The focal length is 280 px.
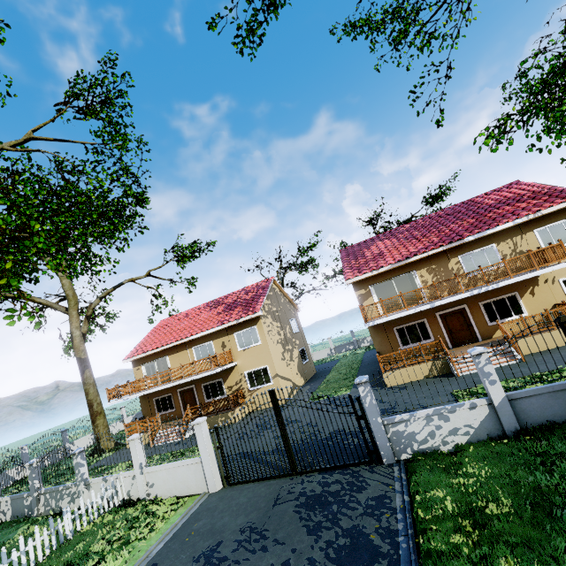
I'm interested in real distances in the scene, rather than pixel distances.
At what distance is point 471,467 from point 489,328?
40.1 feet

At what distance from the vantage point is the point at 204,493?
10266 mm

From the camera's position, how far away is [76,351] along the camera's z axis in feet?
78.5

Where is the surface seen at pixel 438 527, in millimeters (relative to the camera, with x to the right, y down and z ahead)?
(2982, 4698, 5438)

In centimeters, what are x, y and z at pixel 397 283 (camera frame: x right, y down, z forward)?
(976, 4, 2412)

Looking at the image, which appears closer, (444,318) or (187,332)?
(444,318)

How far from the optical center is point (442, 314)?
17328mm

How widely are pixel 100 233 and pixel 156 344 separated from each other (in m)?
11.1

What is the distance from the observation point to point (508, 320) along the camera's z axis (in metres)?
16.2

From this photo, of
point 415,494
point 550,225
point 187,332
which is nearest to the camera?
point 415,494

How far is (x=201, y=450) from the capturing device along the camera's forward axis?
10.5 meters

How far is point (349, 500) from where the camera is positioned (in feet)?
24.1

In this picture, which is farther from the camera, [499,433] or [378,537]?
[499,433]

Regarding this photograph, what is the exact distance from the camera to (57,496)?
12.9m

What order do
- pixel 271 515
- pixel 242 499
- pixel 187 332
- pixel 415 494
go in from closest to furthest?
pixel 415 494 → pixel 271 515 → pixel 242 499 → pixel 187 332

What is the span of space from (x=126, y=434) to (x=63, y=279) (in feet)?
47.8

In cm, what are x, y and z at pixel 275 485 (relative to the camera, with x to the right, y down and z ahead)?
(-24, 661, 921)

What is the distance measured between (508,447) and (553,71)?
32336 mm

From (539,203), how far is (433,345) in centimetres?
994

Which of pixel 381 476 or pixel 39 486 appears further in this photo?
pixel 39 486

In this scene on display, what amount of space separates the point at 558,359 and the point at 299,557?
44.0 feet

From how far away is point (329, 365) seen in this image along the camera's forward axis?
1215 inches

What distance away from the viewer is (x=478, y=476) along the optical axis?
6.50 m
